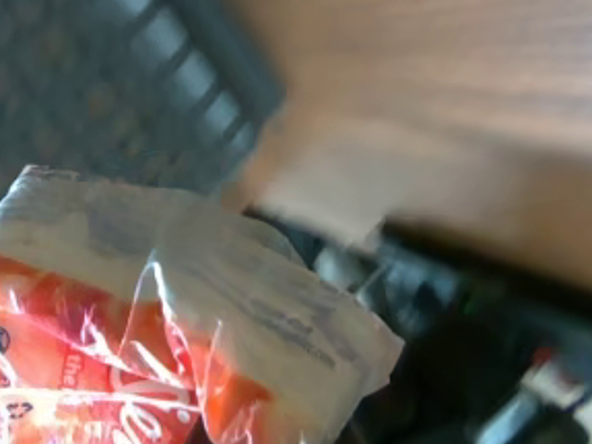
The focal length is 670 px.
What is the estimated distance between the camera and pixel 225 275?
0.096m

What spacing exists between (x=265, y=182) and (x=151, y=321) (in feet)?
2.265

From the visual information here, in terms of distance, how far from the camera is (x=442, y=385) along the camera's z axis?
1.236 ft

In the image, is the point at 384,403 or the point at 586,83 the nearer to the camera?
the point at 586,83

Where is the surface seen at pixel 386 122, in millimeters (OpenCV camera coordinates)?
(55, -61, 409)

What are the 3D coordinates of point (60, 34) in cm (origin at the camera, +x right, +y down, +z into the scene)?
(-15.3, -12.2, 42.4)

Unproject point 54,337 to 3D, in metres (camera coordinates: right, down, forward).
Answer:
(-0.038, 0.018, 0.105)

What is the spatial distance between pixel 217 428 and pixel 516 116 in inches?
9.99

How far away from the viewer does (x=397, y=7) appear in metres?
0.311

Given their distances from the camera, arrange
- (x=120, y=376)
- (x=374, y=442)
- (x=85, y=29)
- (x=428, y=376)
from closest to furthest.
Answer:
(x=120, y=376) < (x=374, y=442) < (x=428, y=376) < (x=85, y=29)

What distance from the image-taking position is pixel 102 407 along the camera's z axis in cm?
10.9

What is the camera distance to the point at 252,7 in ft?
1.457

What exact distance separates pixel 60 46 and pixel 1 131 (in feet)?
0.219

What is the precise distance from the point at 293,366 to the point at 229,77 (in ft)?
1.391

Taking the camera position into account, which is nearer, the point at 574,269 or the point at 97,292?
the point at 97,292

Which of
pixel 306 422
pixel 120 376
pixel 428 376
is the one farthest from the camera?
pixel 428 376

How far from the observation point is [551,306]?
0.367 meters

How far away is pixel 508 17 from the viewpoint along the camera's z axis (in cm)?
25.6

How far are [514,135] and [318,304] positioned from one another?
0.243 meters

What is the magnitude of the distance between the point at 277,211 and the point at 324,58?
441mm

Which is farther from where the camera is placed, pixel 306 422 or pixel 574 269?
pixel 574 269

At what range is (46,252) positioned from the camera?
10.4 centimetres

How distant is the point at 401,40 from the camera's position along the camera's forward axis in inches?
12.94
